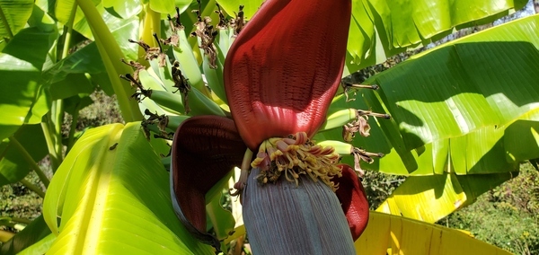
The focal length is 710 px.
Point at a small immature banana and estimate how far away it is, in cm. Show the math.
Pixel: (188, 62)
Edges: (177, 31), (204, 93)
Span in the image = √((204 − 177)² + (93 − 31)²) = 68 px
True span ≈ 9.3 cm
Distance from the camera = focal length × true span ÷ span in the image = 710 × 9.3 ÷ 68 = 97.1 cm
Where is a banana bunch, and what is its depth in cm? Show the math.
Pixel: (183, 74)
Edges: (145, 131), (240, 9)
Span in the image = √((240 − 145)² + (131 − 9)²) = 155 px
True span ≈ 21.3 cm
Distance from the camera = focal length × true span ÷ span in the image = 710 × 21.3 ÷ 155 = 97.6 cm
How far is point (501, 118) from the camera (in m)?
1.23
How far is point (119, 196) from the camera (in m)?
0.88
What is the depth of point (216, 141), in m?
0.90
